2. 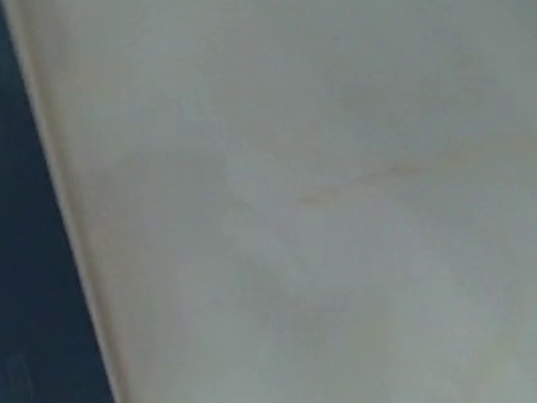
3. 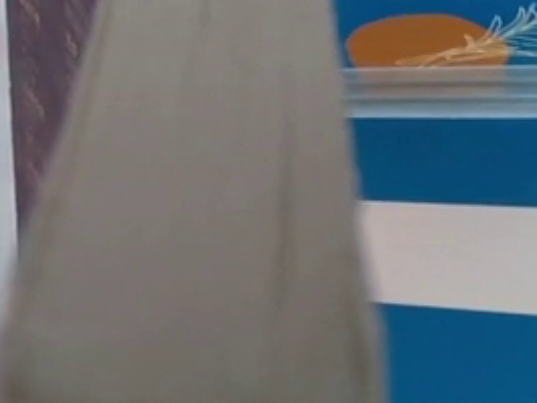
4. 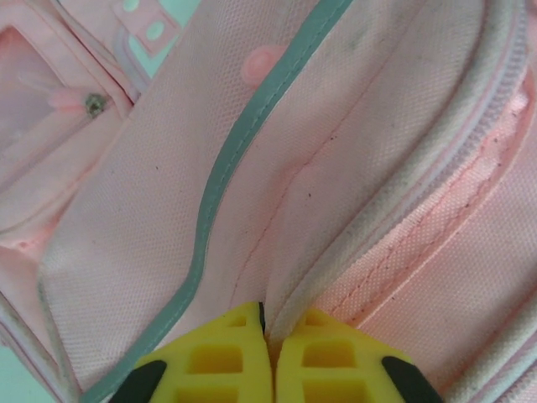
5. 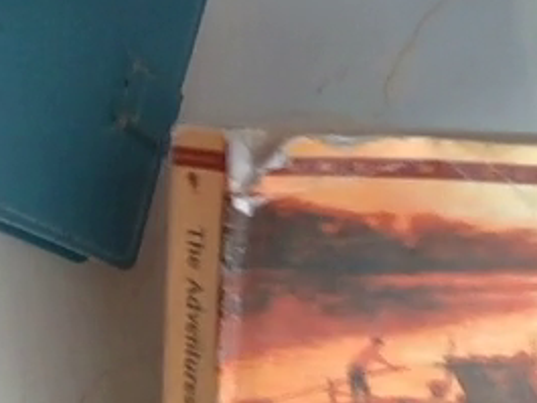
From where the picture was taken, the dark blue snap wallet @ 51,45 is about 226 mm away.
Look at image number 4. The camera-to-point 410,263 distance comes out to 83 mm.
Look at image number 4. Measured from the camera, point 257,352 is 66 mm away.
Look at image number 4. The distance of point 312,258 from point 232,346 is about 26 mm.
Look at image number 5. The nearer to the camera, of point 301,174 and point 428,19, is point 301,174.
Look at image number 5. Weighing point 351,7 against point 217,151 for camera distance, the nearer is point 217,151.
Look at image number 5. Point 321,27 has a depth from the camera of 336 mm.
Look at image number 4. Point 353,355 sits 66 mm from the camera.
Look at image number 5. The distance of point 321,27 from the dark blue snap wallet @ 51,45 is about 140 mm.
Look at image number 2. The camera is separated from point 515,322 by 168 mm.
